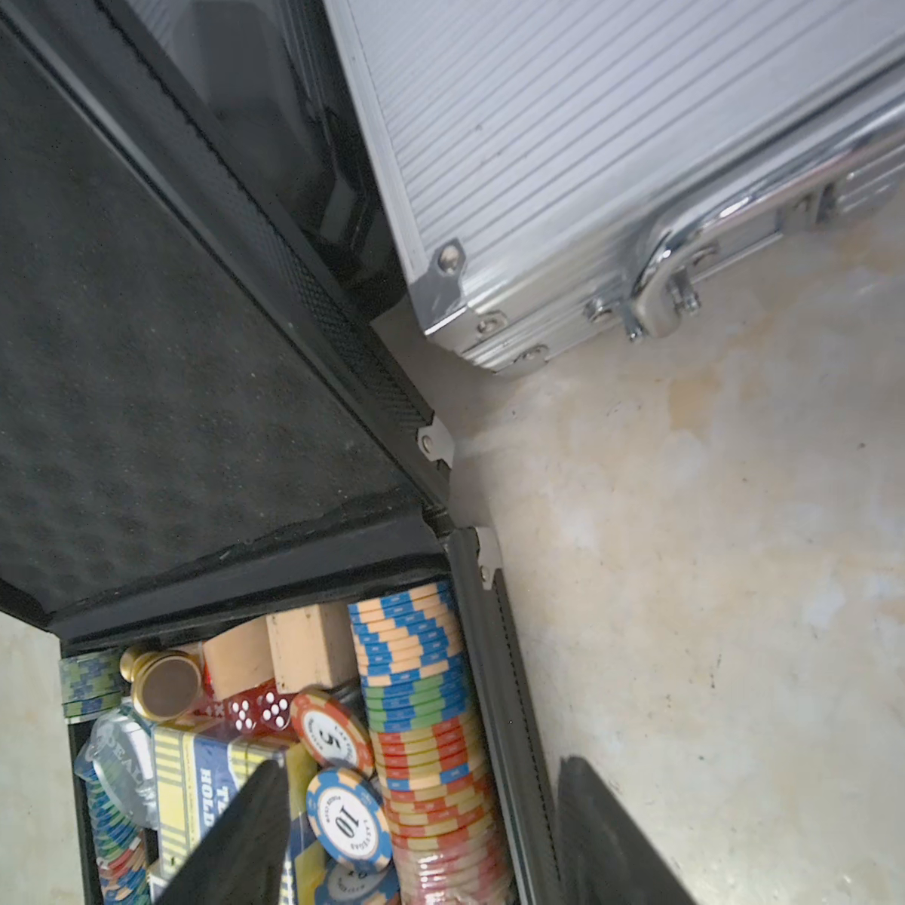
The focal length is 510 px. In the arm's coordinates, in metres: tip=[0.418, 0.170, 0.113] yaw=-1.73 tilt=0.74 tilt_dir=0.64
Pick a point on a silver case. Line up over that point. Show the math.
Silver case: pixel (599, 145)
Where the gripper would land: (585, 634)
Gap right in the picture: about 0.021 m
Gap up in the picture: about 0.121 m
Picture right, in the arm's axes = (cos(yaw), sin(yaw)) = (cos(-1.73), sin(-1.73)) = (-0.159, -0.987)
Picture up, in the arm's axes = (-sin(yaw), cos(yaw)) = (0.987, -0.159)
Move = gap right * picture right + gap up * picture up = 0.021 * (-0.159, -0.987) + 0.121 * (0.987, -0.159) = (0.116, -0.040) m
Goal = tip + move = (0.418, 0.170) + (0.116, -0.040) = (0.534, 0.130) m
Length of the move = sqrt(0.116^2 + (-0.040)^2) = 0.123 m
Already lined up (within 0.02 m)? 0.123 >= 0.02, so no
